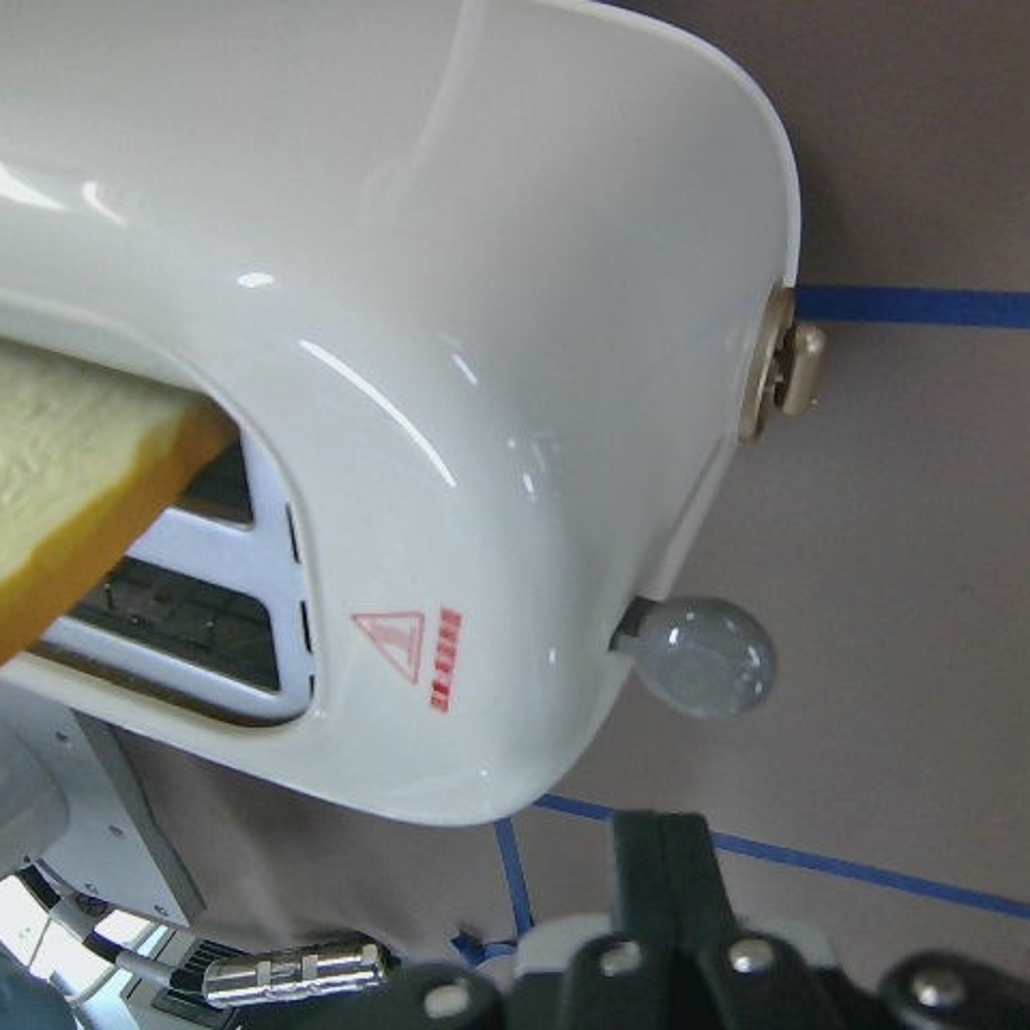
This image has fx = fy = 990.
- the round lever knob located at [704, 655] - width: 2.3 centimeters
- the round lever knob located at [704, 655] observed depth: 16.1 centimeters
